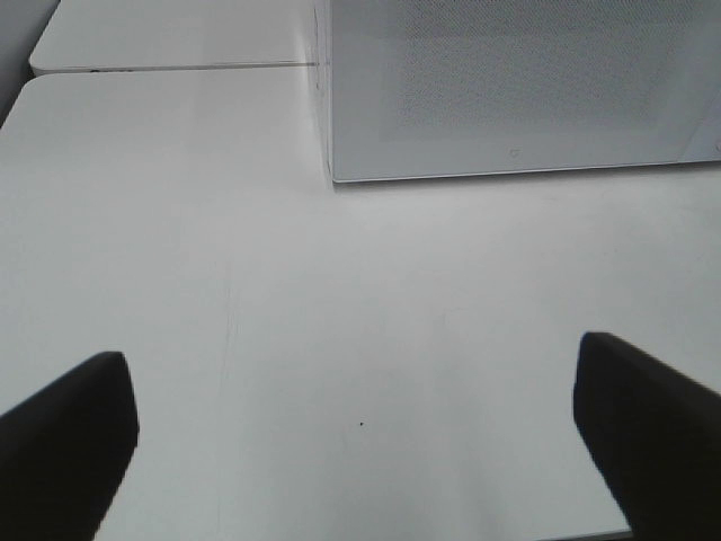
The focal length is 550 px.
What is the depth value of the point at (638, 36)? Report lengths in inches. 17.8
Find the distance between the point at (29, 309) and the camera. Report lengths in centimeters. 44.2
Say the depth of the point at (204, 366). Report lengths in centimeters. 40.9
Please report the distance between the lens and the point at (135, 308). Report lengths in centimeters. 44.5
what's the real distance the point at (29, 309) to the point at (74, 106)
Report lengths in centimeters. 28.8
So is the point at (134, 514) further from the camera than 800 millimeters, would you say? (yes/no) No.
